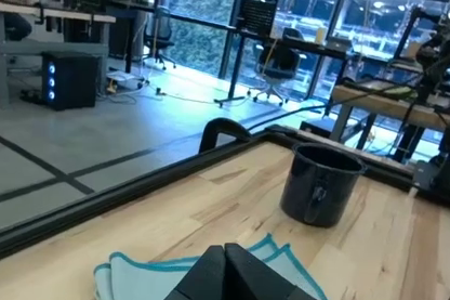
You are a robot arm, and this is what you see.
### Moving the black mug toward the cloth at (134, 283): up or down, as seen in the picture?
Down.

### Suppose the fingers open to 2.3 inches. Is the black mug narrow enough to slip between them? True or false?
False.

### Imagine someone sliding the cloth at (134, 283) over to the black mug. Right or left, in the image?
Right.

